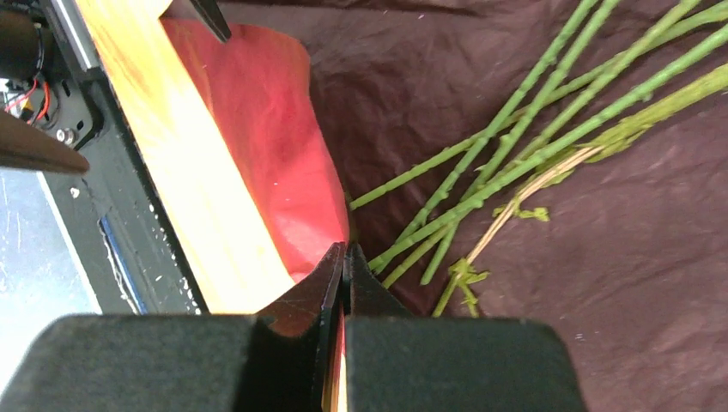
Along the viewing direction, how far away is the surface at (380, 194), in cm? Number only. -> 21.8
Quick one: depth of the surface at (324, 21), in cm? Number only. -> 21.8
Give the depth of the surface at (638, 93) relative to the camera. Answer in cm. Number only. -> 16.0
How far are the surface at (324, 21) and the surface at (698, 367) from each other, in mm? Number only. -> 257
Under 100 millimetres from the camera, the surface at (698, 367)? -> No.
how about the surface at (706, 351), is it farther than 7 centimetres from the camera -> Yes.
